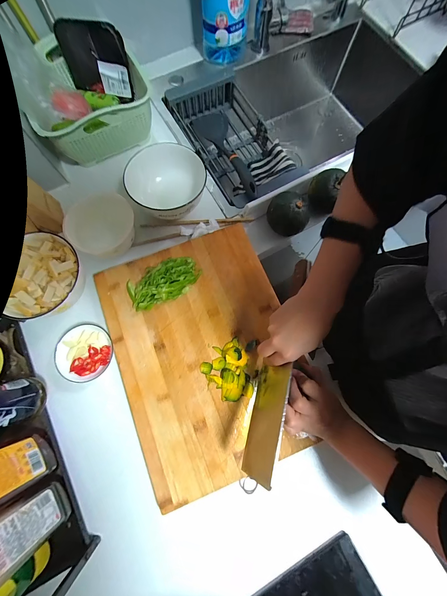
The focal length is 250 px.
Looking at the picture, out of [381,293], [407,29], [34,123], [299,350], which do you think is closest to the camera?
[299,350]

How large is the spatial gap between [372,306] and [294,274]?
0.764 m

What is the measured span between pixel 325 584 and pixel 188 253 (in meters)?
0.562

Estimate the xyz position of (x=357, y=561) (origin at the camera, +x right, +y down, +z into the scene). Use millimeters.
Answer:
(199, 390, 367)

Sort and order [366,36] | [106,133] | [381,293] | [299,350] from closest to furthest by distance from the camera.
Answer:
[299,350] → [381,293] → [106,133] → [366,36]

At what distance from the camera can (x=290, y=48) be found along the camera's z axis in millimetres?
660

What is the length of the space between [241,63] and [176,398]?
0.811m

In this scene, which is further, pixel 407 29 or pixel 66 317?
pixel 407 29

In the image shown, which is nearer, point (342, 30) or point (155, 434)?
point (155, 434)

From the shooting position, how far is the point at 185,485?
0.385m

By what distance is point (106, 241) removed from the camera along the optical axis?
47.7cm

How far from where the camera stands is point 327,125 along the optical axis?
854 mm

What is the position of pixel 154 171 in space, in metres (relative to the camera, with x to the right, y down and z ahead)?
(-0.136, -0.248, 0.488)

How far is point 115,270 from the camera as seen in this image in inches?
18.59

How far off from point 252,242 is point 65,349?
40.2cm

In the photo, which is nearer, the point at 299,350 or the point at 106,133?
the point at 299,350

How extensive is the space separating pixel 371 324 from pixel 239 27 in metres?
0.723

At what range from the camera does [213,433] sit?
15.86 inches

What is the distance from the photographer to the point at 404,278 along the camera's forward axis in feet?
1.161

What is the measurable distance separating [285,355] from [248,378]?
125mm

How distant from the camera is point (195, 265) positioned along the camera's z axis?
0.474 m

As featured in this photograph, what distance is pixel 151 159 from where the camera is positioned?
0.477m

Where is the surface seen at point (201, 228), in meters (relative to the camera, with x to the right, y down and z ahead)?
(-0.044, -0.139, 0.495)
